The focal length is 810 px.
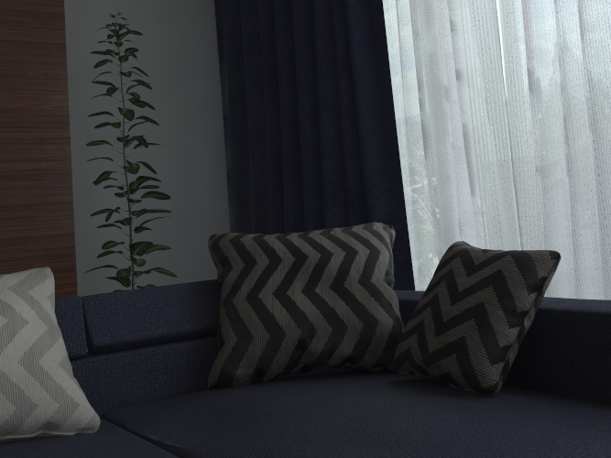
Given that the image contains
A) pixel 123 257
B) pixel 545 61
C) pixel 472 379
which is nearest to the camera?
pixel 472 379

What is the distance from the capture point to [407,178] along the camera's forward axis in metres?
3.47

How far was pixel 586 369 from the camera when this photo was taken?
1.89 metres

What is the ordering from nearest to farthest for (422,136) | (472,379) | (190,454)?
(190,454), (472,379), (422,136)

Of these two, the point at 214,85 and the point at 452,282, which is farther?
the point at 214,85

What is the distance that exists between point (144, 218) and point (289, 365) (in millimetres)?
2343

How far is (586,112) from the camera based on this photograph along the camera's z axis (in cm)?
265

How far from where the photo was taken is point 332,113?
3.75 metres

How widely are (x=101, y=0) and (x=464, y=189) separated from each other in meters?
2.40

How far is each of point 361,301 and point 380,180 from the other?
1.22 m

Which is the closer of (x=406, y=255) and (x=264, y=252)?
(x=264, y=252)

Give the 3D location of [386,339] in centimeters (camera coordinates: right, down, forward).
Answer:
(23, 31, 233)

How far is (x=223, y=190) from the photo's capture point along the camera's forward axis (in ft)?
15.5

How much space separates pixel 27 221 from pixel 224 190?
66.7 inches

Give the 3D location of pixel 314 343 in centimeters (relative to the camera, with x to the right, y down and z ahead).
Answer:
(3, 32, 232)

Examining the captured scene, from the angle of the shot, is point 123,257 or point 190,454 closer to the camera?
point 190,454

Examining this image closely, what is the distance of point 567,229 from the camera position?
275 centimetres

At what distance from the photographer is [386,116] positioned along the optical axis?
3.44 m

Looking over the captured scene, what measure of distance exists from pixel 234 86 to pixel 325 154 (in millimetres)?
1044

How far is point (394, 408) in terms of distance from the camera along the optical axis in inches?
71.8

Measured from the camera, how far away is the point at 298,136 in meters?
4.07

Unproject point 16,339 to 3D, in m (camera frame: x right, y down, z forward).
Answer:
(-0.67, 0.25, 1.99)

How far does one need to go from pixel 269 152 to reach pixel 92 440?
8.20ft
